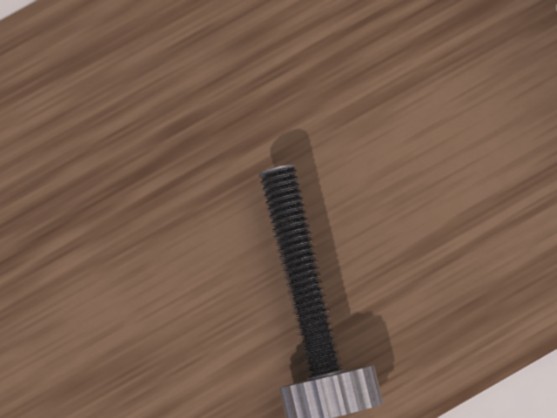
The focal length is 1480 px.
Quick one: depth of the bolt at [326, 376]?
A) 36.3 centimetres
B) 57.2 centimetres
B

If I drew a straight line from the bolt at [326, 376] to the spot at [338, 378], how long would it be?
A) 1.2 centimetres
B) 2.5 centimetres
A

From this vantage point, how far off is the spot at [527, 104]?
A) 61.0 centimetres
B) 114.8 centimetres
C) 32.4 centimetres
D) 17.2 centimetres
A

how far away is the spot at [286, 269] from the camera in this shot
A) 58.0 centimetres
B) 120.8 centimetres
A

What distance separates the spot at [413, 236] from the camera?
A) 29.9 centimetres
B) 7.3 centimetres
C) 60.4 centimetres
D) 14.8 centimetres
C

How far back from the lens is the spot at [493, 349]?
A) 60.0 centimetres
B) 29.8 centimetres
A

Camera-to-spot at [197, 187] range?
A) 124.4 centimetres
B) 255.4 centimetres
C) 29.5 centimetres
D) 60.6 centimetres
D

